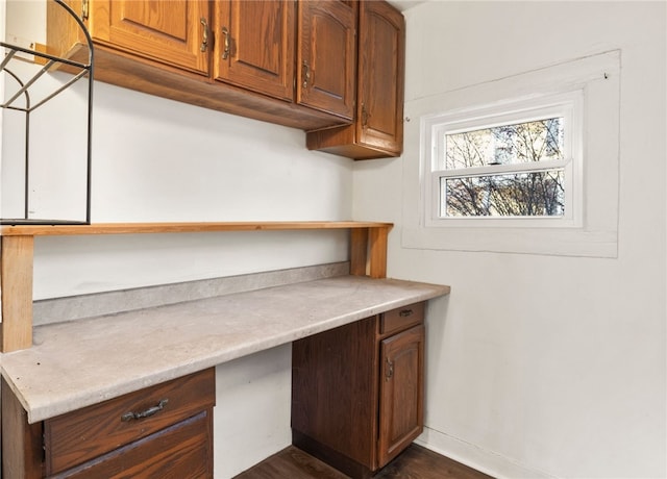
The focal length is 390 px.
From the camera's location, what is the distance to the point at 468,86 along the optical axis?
1985 mm

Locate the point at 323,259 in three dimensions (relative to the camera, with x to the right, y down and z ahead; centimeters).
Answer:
(-6, 12, 228)

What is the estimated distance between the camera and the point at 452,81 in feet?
6.70

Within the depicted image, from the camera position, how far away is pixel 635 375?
5.13 ft

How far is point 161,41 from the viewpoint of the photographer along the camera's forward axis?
122 centimetres

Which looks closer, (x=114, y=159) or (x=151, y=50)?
(x=151, y=50)

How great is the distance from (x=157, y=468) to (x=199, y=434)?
126 millimetres

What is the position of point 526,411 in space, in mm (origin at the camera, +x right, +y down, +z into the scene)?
(915, 816, 1830)

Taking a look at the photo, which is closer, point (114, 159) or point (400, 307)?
point (114, 159)

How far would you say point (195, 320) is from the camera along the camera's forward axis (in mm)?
1353

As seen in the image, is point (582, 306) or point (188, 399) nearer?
point (188, 399)

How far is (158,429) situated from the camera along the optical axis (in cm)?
101

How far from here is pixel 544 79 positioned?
177 cm

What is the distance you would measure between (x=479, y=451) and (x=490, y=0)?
226 cm

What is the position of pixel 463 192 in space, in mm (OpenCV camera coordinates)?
(708, -259, 2109)

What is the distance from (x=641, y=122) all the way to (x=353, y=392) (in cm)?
166

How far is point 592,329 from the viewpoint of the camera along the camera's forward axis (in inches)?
65.4

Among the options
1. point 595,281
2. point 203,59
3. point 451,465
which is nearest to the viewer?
point 203,59

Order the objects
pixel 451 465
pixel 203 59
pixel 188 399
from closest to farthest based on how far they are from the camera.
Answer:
pixel 188 399 < pixel 203 59 < pixel 451 465

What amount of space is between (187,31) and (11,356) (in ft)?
3.57

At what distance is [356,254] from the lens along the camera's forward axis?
2393 mm

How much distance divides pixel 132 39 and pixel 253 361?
4.71 ft

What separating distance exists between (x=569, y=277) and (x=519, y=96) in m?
0.87
